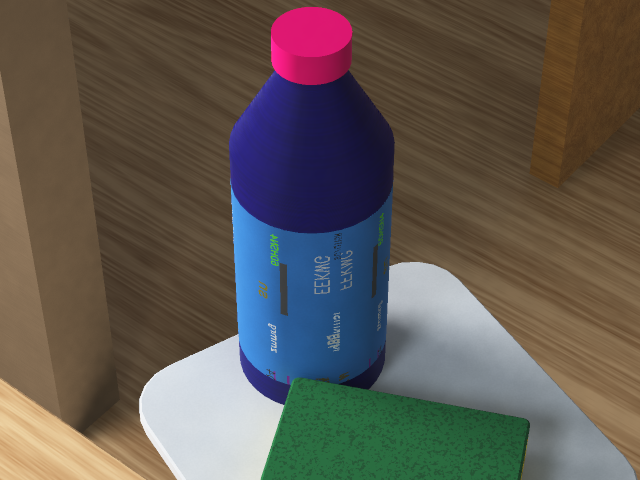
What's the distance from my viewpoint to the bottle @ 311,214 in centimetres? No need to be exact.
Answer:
62
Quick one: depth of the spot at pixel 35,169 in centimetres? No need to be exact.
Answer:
170
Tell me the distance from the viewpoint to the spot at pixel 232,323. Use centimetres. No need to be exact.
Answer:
215
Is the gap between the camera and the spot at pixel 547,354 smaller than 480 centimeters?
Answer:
Yes
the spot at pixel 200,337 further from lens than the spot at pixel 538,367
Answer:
Yes
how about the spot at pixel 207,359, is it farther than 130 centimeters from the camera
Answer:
No
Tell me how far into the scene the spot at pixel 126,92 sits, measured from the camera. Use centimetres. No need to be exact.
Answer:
248
